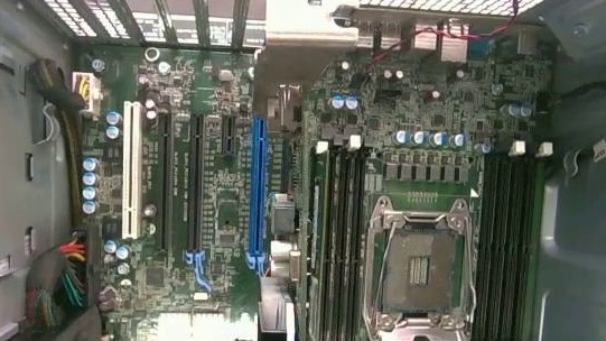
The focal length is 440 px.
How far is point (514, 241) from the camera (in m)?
0.313
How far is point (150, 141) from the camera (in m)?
0.288
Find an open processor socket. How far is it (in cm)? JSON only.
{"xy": [419, 266], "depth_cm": 30.9}
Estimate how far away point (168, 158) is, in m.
0.287
